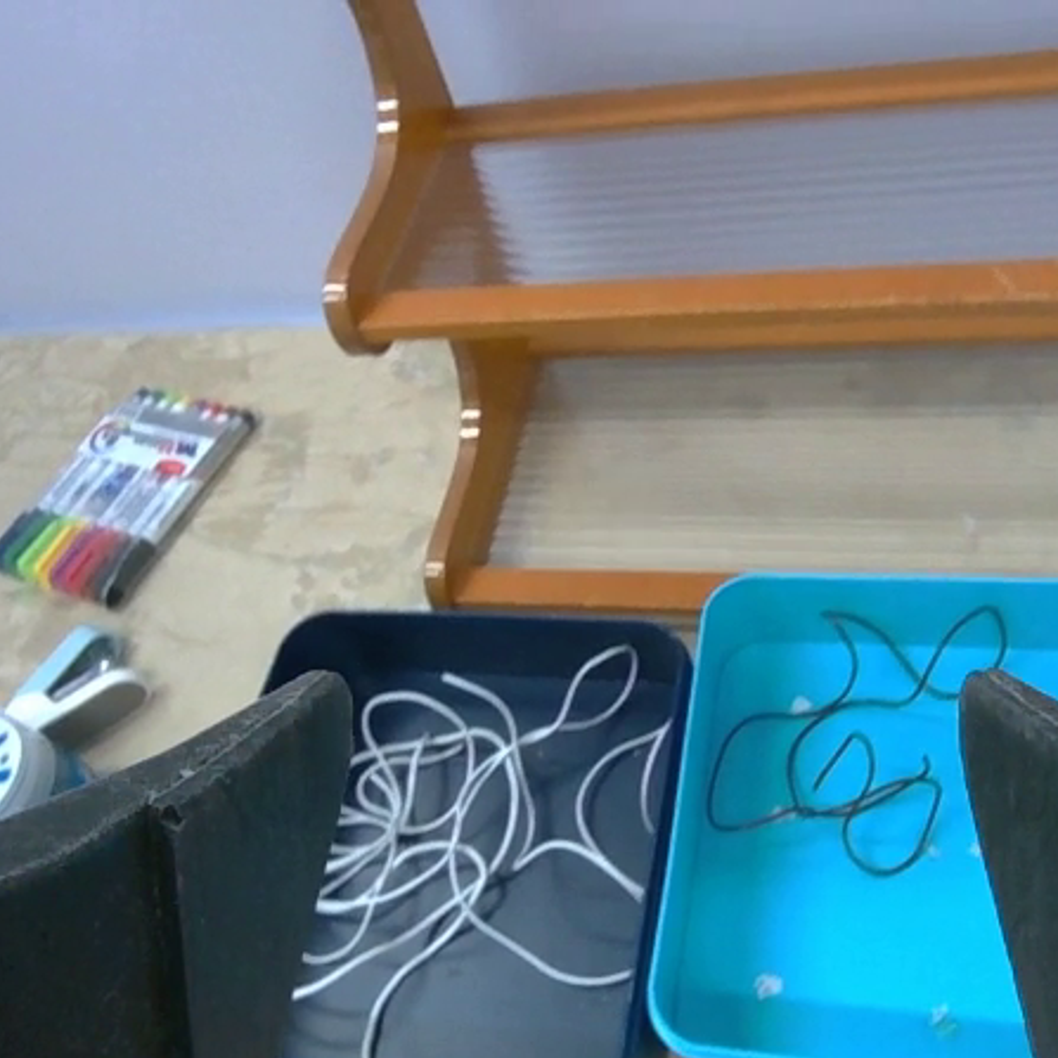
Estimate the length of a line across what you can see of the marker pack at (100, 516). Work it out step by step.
Real size ≈ 14.2 cm
Edge pixels: (48, 587), (190, 398)
Size in pixels = sqrt((190 - 48)^2 + (587 - 398)^2) = 236 px
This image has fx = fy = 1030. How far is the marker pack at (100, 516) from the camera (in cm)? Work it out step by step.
Depth = focal length * real size / size in pixels = 1030 * 14.2 / 236 = 62.0 cm
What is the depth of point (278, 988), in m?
0.121
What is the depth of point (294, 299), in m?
0.659
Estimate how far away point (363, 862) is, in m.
0.437
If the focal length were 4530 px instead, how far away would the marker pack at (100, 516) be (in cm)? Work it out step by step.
Depth = focal length * real size / size in pixels = 4530 * 14.2 / 236 = 272.6 cm
